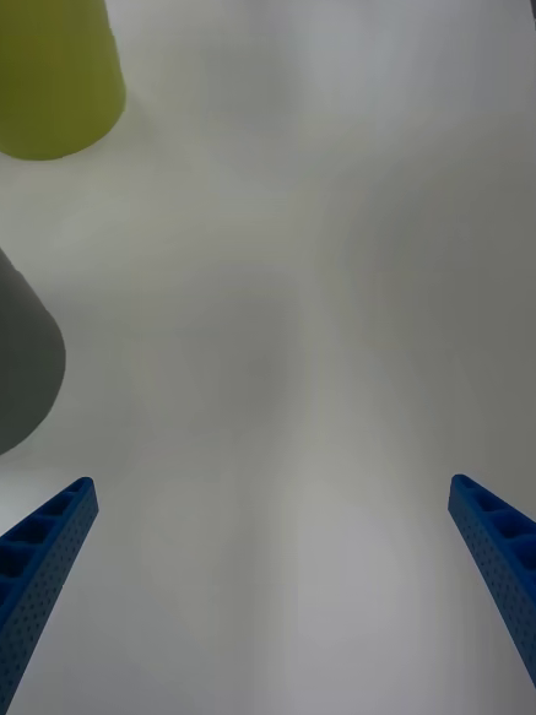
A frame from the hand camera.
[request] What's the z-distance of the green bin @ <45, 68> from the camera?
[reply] 405 millimetres
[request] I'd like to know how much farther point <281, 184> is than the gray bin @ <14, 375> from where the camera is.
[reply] 130 millimetres
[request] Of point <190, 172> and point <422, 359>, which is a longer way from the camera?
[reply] Point <190, 172>
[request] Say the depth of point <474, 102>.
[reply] 502 millimetres
